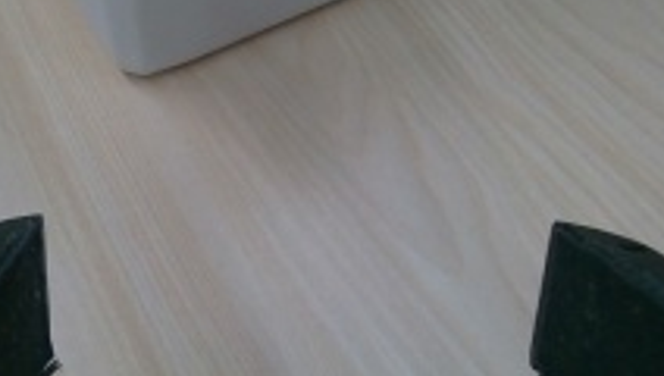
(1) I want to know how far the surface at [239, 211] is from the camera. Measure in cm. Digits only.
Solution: 24.0
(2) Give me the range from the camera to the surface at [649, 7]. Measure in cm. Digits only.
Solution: 32.1
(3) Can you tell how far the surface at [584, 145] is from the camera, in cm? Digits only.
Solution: 28.0
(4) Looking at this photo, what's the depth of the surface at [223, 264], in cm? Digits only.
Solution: 23.0
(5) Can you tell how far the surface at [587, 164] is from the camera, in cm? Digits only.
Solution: 27.5
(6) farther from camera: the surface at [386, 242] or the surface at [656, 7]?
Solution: surface at [656, 7]
